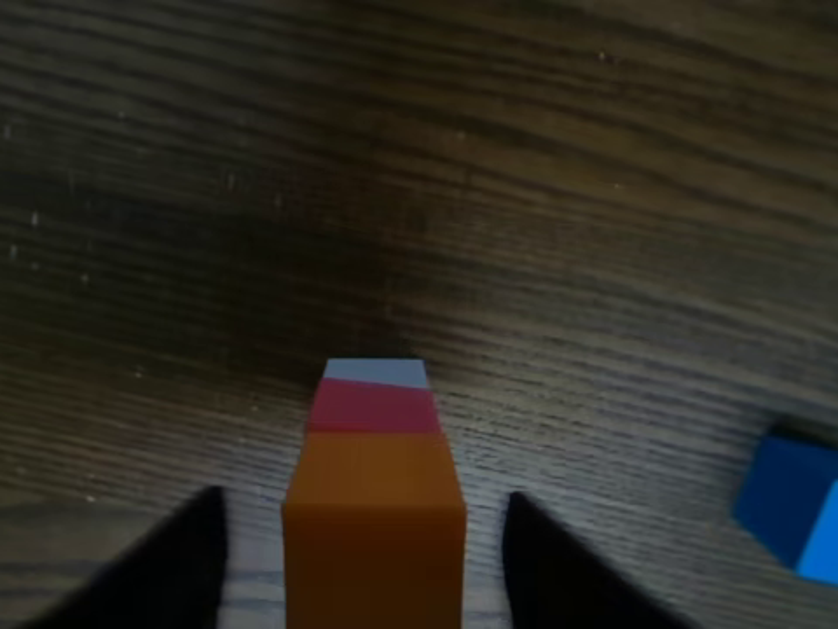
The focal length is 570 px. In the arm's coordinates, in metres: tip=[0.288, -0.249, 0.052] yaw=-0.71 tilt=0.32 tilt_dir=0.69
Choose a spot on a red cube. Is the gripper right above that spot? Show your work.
Red cube: pixel (374, 411)
Spot straight below the gripper: (359, 525)
Offset right in the picture ~ 0.002 m
Offset up in the picture ~ 0.014 m
Picture right, in the arm's axes = (cos(yaw), sin(yaw)) = (cos(-0.71), sin(-0.71)) = (0.758, -0.652)
Picture up, in the arm's axes = (-sin(yaw), cos(yaw)) = (0.652, 0.758)
Move = offset right * picture right + offset up * picture up = 0.002 * (0.758, -0.652) + 0.014 * (0.652, 0.758) = (0.011, 0.009) m
Target = tip + move = (0.288, -0.249) + (0.011, 0.009) = (0.299, -0.240) m
Distance to move = sqrt(0.011**2 + 0.009**2) = 0.014 m
Lined up (within 0.02 m)? 0.014 < 0.02, so yes
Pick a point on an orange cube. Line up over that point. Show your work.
Orange cube: pixel (374, 526)
Spot straight below the gripper: (359, 525)
Offset right in the picture ~ 0.002 m
Offset up in the picture ~ 0.008 m
Picture right, in the arm's axes = (cos(yaw), sin(yaw)) = (cos(-0.71), sin(-0.71)) = (0.758, -0.652)
Picture up, in the arm's axes = (-sin(yaw), cos(yaw)) = (0.652, 0.758)
Move = offset right * picture right + offset up * picture up = 0.002 * (0.758, -0.652) + 0.008 * (0.652, 0.758) = (0.007, 0.005) m
Target = tip + move = (0.288, -0.249) + (0.007, 0.005) = (0.295, -0.244) m
Distance to move = sqrt(0.007**2 + 0.005**2) = 0.009 m
Already lined up (within 0.02 m)? 0.009 < 0.02, so yes
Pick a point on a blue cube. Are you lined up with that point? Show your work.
Blue cube: pixel (833, 514)
Spot straight below the gripper: (359, 525)
Offset right in the picture ~ 0.112 m
Offset up in the picture ~ -0.016 m
Picture right, in the arm's axes = (cos(yaw), sin(yaw)) = (cos(-0.71), sin(-0.71)) = (0.758, -0.652)
Picture up, in the arm's axes = (-sin(yaw), cos(yaw)) = (0.652, 0.758)
Move = offset right * picture right + offset up * picture up = 0.112 * (0.758, -0.652) + (-0.016) * (0.652, 0.758) = (0.074, -0.085) m
Target = tip + move = (0.288, -0.249) + (0.074, -0.085) = (0.362, -0.334) m
Distance to move = sqrt(0.074**2 + (-0.085)**2) = 0.113 m
Lined up (within 0.02 m)? 0.113 >= 0.02, so no
